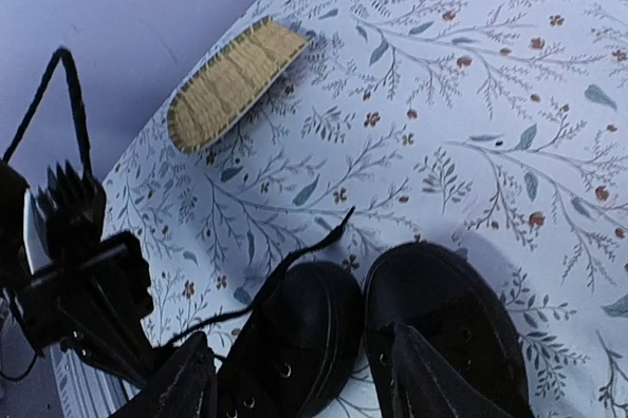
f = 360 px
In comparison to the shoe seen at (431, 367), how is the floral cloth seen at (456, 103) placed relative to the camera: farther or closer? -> Farther.
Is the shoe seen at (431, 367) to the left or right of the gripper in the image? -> Right.
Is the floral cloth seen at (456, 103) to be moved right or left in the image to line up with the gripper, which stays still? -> Left.
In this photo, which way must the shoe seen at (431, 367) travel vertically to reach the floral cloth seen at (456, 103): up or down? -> Up.
